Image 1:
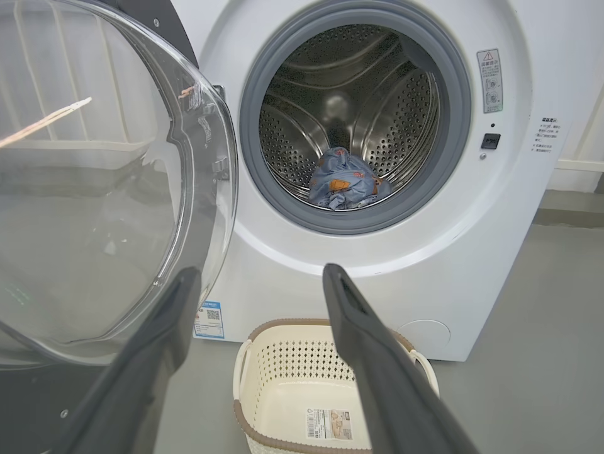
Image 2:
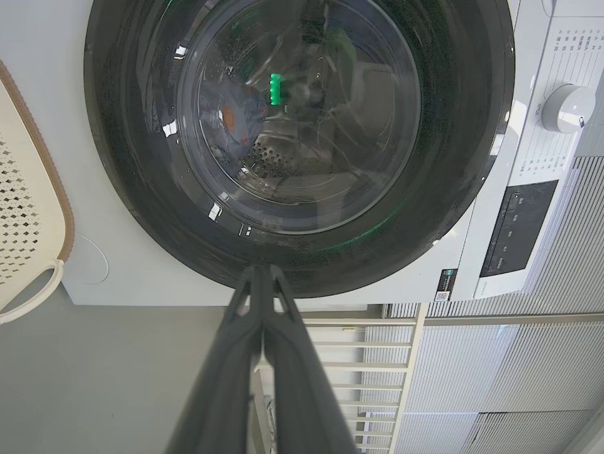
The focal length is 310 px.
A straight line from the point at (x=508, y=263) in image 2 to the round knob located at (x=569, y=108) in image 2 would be 21.2 cm long.
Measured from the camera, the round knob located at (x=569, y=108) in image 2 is 33.7 cm away.
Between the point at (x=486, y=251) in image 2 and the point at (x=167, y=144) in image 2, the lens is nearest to the point at (x=167, y=144) in image 2.
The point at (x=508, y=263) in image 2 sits 45.5 cm from the camera.
